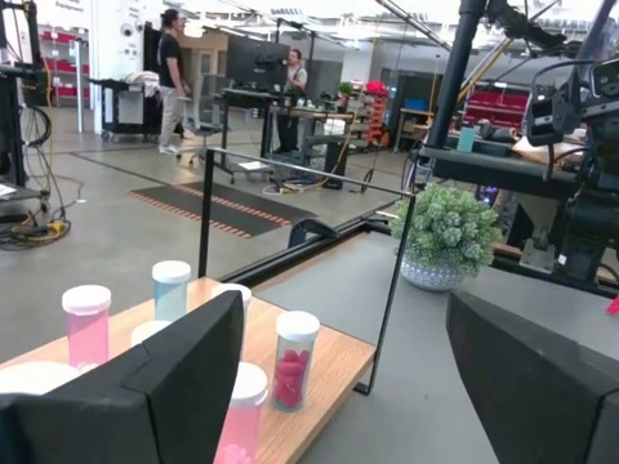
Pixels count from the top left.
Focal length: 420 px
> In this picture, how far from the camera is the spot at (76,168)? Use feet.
around 10.6 feet
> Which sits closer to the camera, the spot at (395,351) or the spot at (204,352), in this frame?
the spot at (204,352)
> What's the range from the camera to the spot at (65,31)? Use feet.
around 13.1 feet
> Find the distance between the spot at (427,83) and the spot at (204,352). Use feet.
around 13.2 feet
